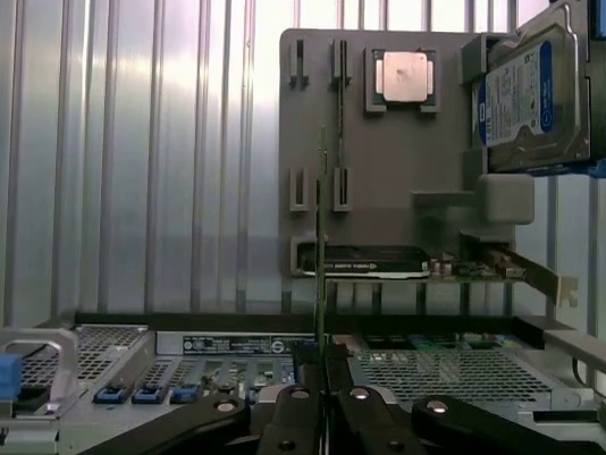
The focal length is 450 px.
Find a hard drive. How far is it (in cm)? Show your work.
Position in the image: (547, 95)
Edge pixels: (548, 9), (548, 170)
Span in pixels = 170 - 9 = 161 px
Physical span ~ 10.3 cm
Distance = focal length * physical span / span in pixels = 450 * 10.3 / 161 = 28.8 cm
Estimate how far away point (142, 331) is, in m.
0.363
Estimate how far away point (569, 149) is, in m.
0.261
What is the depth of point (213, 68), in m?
0.392
